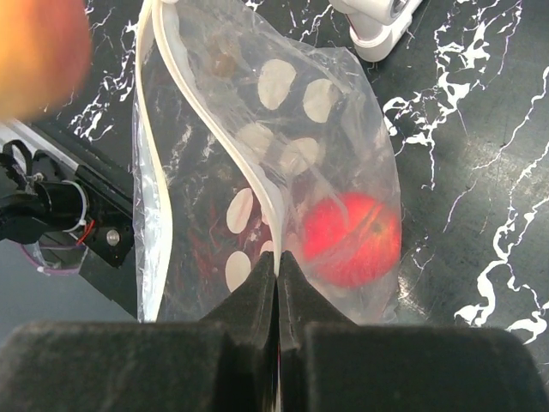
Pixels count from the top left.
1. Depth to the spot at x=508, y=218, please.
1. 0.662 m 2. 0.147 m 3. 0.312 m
3.
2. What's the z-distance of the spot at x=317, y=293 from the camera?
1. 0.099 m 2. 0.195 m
1.
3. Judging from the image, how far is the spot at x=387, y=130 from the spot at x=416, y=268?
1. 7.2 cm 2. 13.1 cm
2.
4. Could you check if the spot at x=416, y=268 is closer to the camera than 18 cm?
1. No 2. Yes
1.
